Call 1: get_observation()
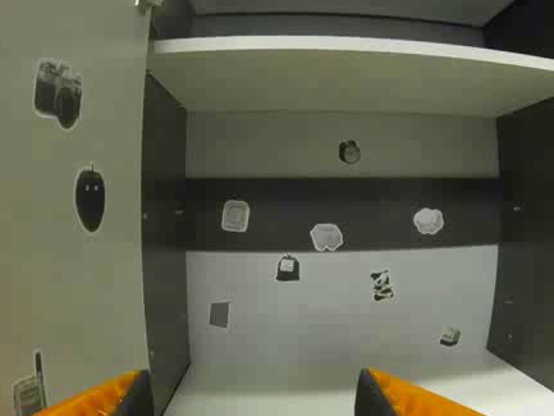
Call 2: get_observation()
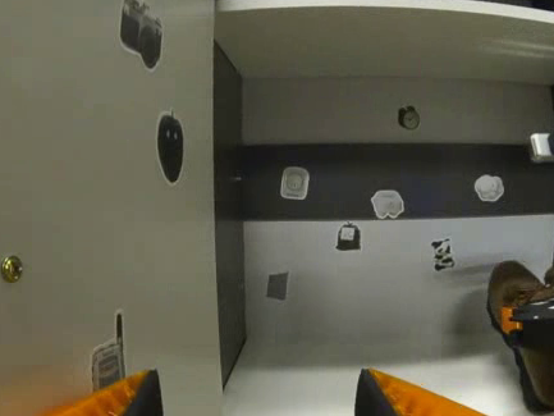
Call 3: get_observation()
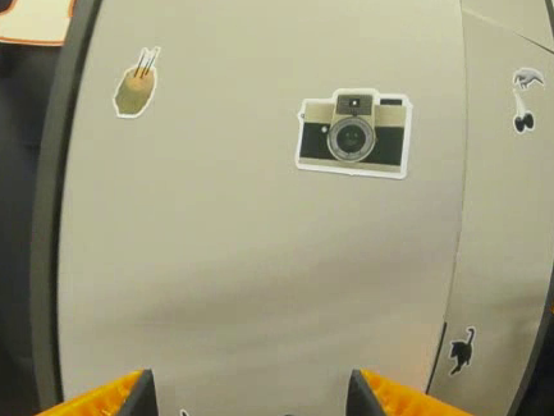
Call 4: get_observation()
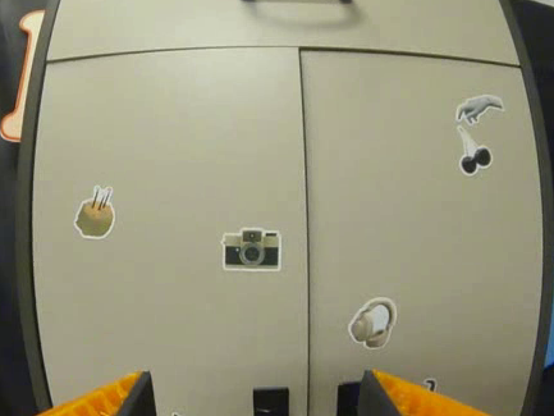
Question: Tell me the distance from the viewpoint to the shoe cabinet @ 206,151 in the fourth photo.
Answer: It's 33.0 centimeters away.

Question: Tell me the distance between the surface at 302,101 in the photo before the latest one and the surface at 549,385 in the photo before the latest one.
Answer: Looks like 108.1 centimeters.

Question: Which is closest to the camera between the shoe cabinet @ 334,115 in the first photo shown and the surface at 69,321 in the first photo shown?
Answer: The surface at 69,321 in the first photo shown is closer.

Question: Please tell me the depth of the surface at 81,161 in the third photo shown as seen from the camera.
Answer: It's 24.0 centimeters away.

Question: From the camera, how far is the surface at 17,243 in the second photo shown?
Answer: It's 10.0 centimeters away.

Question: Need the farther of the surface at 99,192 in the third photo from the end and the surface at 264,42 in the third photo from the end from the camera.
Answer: The surface at 264,42 in the third photo from the end, I'd say.

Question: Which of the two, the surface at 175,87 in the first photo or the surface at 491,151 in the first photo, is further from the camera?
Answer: The farther one is the surface at 491,151 in the first photo.

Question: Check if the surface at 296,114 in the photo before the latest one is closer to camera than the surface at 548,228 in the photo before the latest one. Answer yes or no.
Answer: Yes.

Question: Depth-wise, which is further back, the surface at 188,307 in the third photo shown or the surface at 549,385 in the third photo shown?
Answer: My answer is the surface at 549,385 in the third photo shown.

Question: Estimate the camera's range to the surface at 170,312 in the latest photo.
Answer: 31.7 centimeters or so.

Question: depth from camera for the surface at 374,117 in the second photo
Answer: That's 55.5 centimeters.

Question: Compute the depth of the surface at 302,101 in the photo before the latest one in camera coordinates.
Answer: Estimated at 18.3 centimeters.

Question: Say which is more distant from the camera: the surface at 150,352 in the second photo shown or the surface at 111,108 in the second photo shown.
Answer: The farther one is the surface at 150,352 in the second photo shown.

